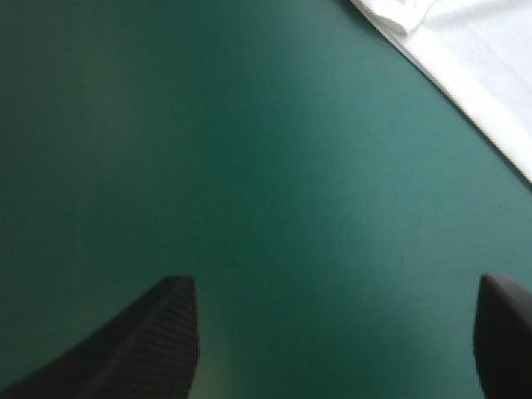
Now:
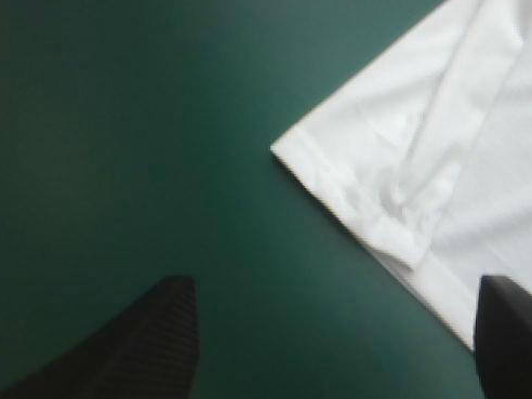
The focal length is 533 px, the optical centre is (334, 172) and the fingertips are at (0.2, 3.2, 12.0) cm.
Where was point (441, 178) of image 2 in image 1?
out of view
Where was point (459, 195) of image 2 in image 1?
out of view
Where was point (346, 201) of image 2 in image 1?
out of view
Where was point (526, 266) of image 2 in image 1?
[498, 40]
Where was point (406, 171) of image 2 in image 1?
out of view
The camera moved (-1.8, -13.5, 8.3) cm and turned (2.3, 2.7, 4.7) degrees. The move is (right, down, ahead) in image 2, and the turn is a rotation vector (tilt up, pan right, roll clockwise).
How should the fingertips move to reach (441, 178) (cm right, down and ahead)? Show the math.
Match in image 1: out of view, so can't triangulate
Estimated depth: about 30.5 cm
Right of the camera = (x - centre x) * depth / focal length = (441 - 334) * 30.5 / 533 = 6.1 cm
Down from the camera = (y - centre y) * depth / focal length = (178 - 172) * 30.5 / 533 = 0.3 cm
From the fingertips = (right, down, depth) - fingertips = (6.1, 0.3, 30.5) - (0.2, 3.2, 12.0) = (5.9, -2.9, 18.5) cm
Would closing now pinch that exact spot? no
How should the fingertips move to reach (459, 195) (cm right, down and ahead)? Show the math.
Match in image 1: out of view, so can't triangulate
Estimated depth: about 30.2 cm
Right of the camera = (x - centre x) * depth / focal length = (459 - 334) * 30.2 / 533 = 7.1 cm
Down from the camera = (y - centre y) * depth / focal length = (195 - 172) * 30.2 / 533 = 1.3 cm
From the fingertips = (right, down, depth) - fingertips = (7.1, 1.3, 30.2) - (0.2, 3.2, 12.0) = (6.9, -1.9, 18.2) cm
Would closing now pinch that exact spot? no
